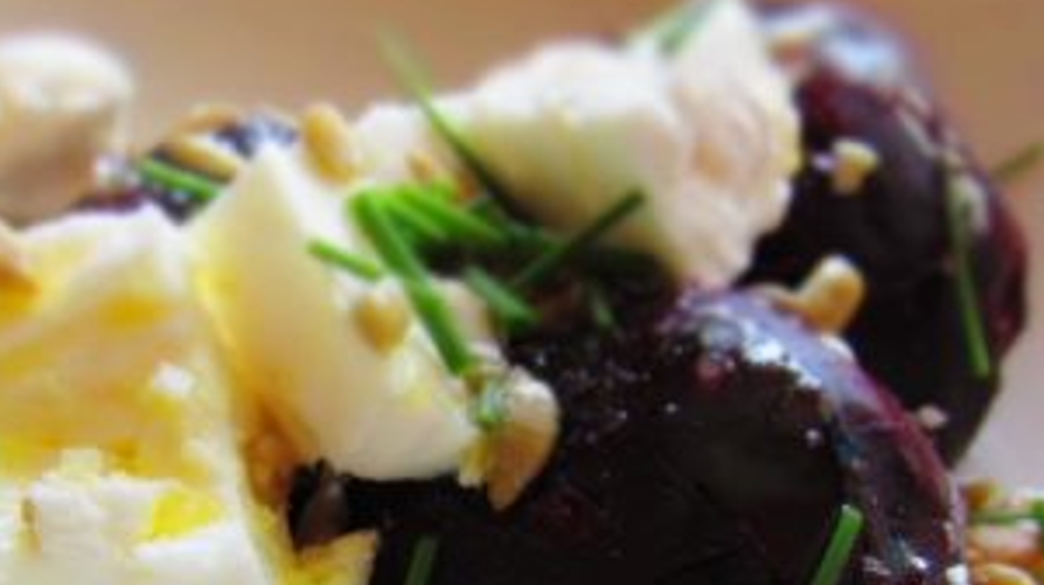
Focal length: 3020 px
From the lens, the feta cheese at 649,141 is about 9.6 in away.
